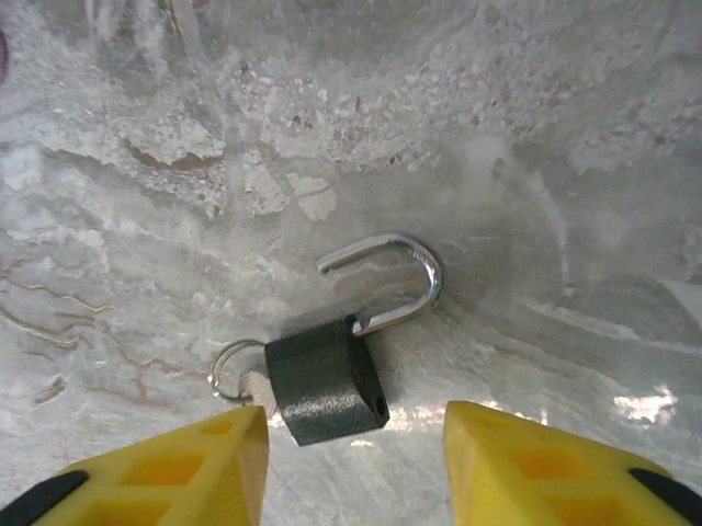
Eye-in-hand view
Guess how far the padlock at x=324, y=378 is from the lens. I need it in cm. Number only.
11.5

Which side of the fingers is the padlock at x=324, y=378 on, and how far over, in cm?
left 0.9

